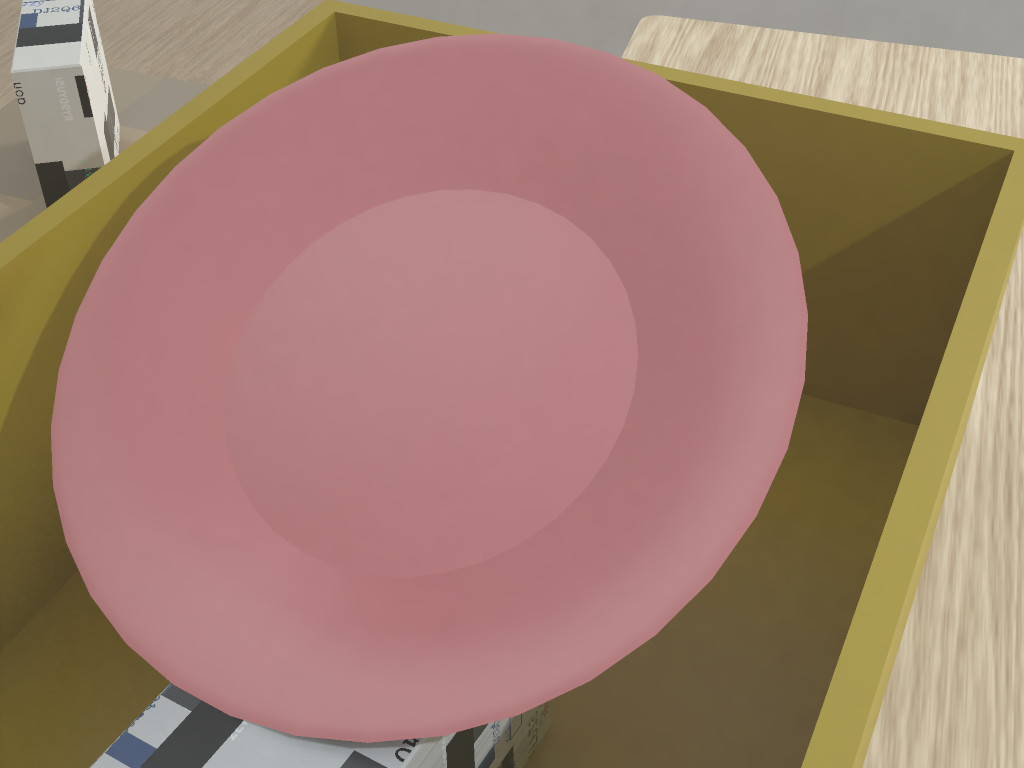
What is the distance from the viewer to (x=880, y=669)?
0.864ft

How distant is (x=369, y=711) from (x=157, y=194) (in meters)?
0.170

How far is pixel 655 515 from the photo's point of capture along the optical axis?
1.034 ft

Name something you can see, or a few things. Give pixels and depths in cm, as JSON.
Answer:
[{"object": "box", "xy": [64, 93], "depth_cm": 56.4}]

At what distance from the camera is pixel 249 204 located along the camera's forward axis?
15.32 inches

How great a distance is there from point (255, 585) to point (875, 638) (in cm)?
15.3

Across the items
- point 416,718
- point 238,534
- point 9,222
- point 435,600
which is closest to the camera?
point 416,718

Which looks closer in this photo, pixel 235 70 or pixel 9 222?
pixel 235 70

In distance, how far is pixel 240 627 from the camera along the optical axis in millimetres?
328

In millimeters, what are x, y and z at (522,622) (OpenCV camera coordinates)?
(2, 55, 312)

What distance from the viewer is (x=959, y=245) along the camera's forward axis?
0.442 m

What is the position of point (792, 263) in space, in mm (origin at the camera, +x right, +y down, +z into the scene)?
(69, -29, 328)

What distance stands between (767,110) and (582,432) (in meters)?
0.160

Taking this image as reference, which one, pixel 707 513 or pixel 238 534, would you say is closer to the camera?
pixel 707 513

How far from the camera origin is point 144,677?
1.336 feet

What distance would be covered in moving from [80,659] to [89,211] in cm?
13.7

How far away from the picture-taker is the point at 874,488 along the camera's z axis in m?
0.468

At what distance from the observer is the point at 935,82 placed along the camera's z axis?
0.703 meters
